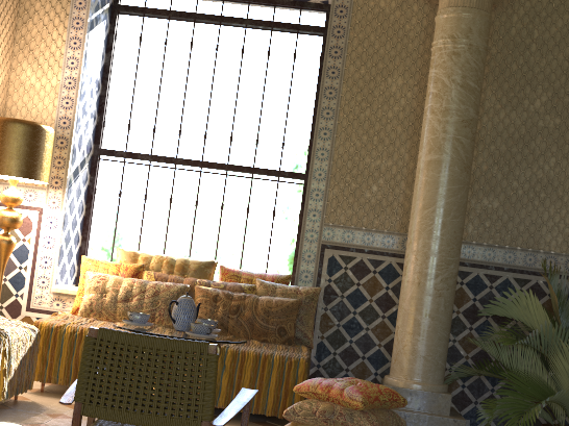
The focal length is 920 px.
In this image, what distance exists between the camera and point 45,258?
423 inches

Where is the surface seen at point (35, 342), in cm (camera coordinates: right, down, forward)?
(-239, 124, 876)

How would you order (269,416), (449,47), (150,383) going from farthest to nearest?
(449,47) → (269,416) → (150,383)

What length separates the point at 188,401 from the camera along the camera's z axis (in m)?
4.16

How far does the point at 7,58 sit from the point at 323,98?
3714 millimetres

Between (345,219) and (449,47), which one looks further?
(345,219)

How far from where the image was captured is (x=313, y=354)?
10.5 metres

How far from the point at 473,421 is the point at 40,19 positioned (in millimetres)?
6868

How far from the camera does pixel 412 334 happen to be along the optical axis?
9.60 m

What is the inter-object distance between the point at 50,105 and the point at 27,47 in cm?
75

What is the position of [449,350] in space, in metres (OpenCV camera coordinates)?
(1.87, 1.56, 10.45)

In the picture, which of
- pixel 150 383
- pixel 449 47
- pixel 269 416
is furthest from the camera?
pixel 449 47

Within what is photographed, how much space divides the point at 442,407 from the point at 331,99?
3699mm

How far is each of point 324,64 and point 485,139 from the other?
2018 mm

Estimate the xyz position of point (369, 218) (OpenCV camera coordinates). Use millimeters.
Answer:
(969, 64, 10604)

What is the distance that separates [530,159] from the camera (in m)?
10.6

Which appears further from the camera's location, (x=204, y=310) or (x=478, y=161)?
(x=478, y=161)

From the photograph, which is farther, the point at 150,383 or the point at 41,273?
the point at 41,273

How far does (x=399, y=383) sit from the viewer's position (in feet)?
31.3

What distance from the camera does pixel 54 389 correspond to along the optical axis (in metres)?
9.71

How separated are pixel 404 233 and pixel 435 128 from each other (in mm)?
1389

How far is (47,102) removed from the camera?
1088cm

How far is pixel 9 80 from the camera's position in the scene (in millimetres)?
10912
